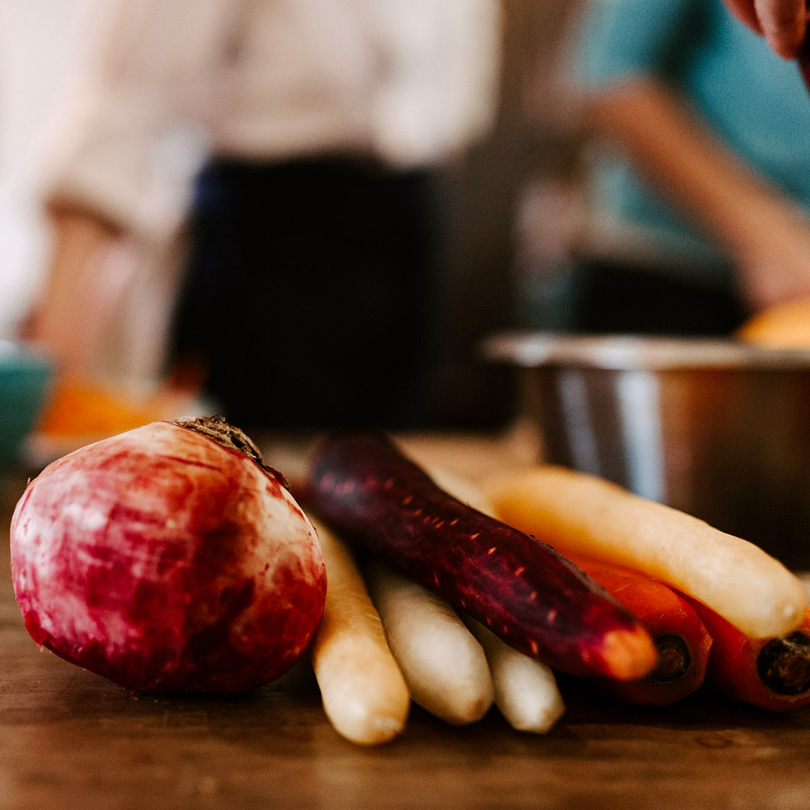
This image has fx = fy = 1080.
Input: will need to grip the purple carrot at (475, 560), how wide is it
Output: 0.034 meters.
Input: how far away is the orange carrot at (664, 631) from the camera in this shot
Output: 0.371 meters.
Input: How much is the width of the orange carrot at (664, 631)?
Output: 0.040 meters.
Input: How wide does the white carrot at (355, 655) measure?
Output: 0.026 meters.
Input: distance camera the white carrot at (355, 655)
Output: 0.364 meters.
